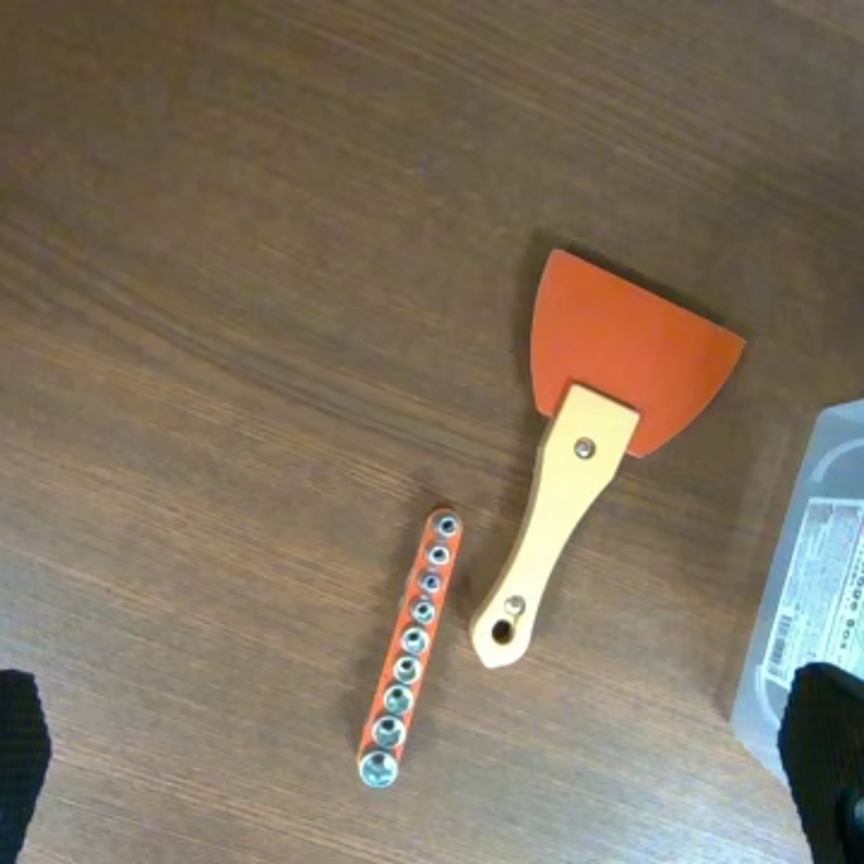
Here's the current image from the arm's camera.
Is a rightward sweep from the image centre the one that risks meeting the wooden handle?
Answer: yes
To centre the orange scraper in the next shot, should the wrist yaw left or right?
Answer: right
